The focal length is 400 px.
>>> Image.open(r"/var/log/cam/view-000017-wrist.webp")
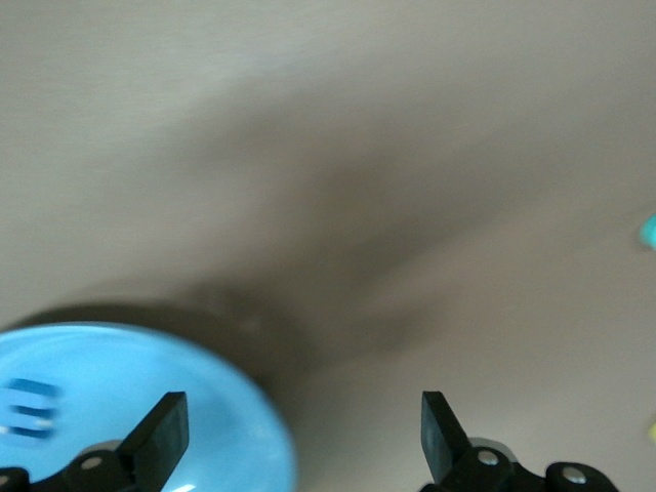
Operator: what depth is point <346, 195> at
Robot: The range from the camera to point <346, 195> is 20.2 cm.
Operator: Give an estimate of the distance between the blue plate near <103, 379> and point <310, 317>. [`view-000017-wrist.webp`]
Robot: The direct distance between the blue plate near <103, 379> and point <310, 317> works out to 11.4 cm.
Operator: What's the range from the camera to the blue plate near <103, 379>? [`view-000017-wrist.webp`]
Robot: Looking through the camera, the blue plate near <103, 379> is about 20.9 cm away.
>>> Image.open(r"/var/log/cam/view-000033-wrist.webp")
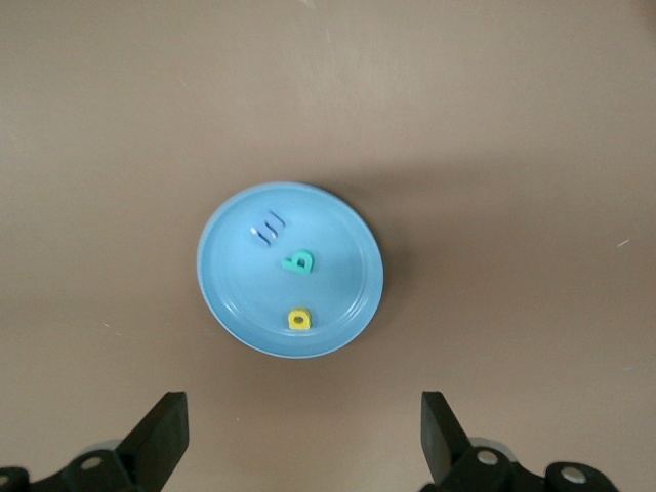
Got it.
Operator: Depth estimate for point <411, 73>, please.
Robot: Point <411, 73> is at a depth of 37.8 cm.
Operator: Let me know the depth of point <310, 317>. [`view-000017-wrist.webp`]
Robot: The distance from the camera to point <310, 317> is 22.1 cm.
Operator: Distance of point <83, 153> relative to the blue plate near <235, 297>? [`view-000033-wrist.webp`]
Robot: The estimated distance from point <83, 153> to the blue plate near <235, 297> is 22.5 cm.
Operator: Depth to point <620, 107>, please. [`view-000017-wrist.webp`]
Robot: From where the picture was taken, point <620, 107> is about 20.6 cm away.
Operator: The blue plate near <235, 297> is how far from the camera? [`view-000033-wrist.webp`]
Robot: From the lens, the blue plate near <235, 297> is about 44.9 cm away.
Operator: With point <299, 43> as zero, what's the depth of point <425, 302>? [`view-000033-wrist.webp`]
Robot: The range offset of point <425, 302> beyond point <299, 43> is 7.0 cm.
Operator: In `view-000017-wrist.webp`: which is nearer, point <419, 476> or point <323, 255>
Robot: The nearer to the camera, of point <419, 476> and point <323, 255>, is point <323, 255>.
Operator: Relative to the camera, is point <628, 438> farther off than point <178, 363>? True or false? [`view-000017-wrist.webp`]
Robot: true
